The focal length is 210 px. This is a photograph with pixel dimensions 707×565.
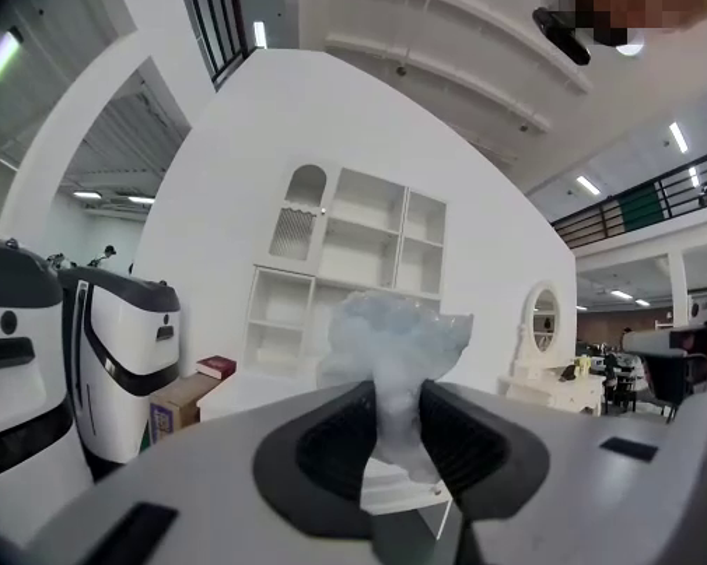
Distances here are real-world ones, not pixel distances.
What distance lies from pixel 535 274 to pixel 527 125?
5.045 meters

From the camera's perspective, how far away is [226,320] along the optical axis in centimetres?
123.4

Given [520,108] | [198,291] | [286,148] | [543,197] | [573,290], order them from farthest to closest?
[543,197] → [520,108] → [573,290] → [286,148] → [198,291]

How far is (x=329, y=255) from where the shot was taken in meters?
1.298

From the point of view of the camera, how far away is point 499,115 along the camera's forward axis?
351.0 cm

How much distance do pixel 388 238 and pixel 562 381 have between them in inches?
68.02

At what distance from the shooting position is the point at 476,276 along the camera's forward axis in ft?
4.596

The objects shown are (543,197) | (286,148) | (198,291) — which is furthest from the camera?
(543,197)

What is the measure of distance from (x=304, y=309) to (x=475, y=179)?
1740mm

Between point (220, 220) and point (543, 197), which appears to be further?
point (543, 197)

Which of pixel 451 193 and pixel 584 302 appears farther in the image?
pixel 584 302

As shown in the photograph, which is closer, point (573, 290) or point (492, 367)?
point (492, 367)

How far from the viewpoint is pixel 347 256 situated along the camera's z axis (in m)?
1.312

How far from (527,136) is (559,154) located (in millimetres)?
1045

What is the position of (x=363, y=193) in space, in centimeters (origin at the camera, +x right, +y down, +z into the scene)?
(5.3, -58.8, 133.8)

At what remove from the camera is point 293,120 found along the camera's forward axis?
56.62 inches

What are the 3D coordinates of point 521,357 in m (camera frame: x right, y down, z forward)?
(1.313, 0.613, 1.299)

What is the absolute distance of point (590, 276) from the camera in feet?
8.990

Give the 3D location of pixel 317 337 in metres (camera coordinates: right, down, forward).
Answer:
(-0.225, 0.334, 1.275)

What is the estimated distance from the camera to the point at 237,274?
1.275m

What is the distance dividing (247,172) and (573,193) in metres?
7.384

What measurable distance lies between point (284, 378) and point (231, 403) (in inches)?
14.13

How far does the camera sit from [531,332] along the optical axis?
1328 mm
